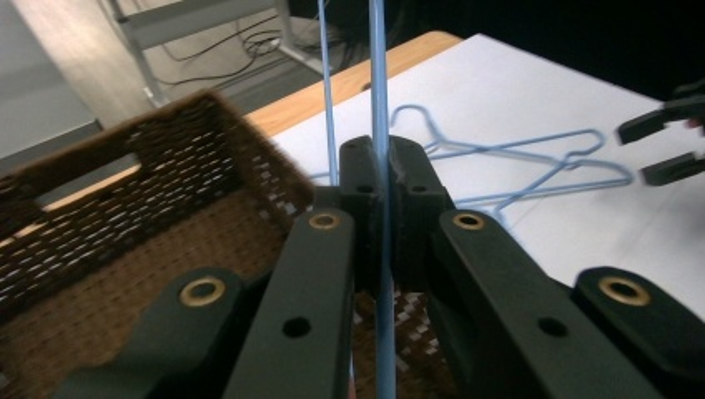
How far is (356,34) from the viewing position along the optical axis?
1974mm

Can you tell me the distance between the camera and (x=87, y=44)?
2.111 m

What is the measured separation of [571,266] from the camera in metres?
0.343

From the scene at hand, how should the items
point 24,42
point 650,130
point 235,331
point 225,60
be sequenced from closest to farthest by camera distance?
point 235,331, point 650,130, point 24,42, point 225,60

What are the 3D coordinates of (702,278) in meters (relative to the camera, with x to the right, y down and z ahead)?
(0.324, 0.073, 0.332)

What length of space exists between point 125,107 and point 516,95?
173.0 centimetres

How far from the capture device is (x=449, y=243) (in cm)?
7.4

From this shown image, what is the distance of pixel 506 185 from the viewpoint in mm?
417

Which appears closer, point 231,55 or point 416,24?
point 416,24

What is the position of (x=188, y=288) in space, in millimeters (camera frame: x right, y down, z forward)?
(-29, 16, 64)

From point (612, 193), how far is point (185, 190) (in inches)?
18.69

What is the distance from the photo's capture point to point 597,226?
0.375 metres

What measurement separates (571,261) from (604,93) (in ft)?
1.089

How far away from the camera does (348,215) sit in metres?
0.084

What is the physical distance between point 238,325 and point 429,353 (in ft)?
0.672

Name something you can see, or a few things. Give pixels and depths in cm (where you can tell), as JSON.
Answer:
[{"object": "thin wire", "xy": [378, 67]}, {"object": "basket", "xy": [125, 216], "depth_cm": 35.7}]

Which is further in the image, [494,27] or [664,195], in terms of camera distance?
[494,27]

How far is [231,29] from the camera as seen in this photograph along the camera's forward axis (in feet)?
7.477
